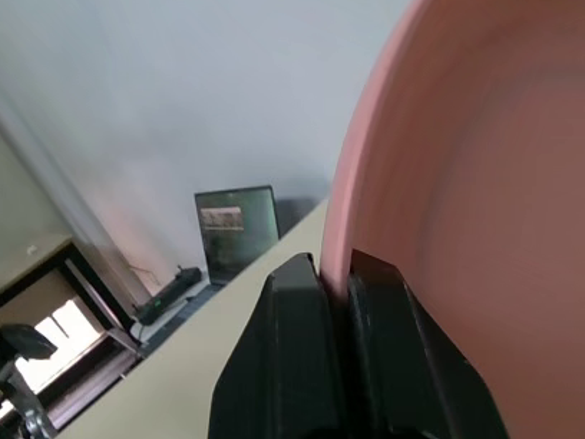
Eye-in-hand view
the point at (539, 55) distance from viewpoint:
14 cm
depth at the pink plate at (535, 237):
14 cm
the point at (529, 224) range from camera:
14 cm
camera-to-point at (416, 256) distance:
12 cm
